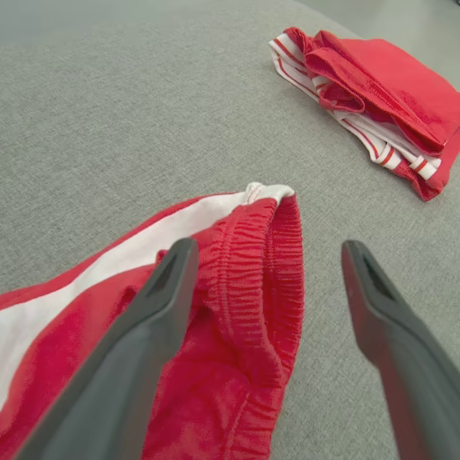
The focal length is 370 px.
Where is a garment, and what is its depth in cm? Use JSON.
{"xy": [386, 97], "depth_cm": 29.2}
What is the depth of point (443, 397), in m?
0.061
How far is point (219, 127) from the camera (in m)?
0.265
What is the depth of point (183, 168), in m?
0.229
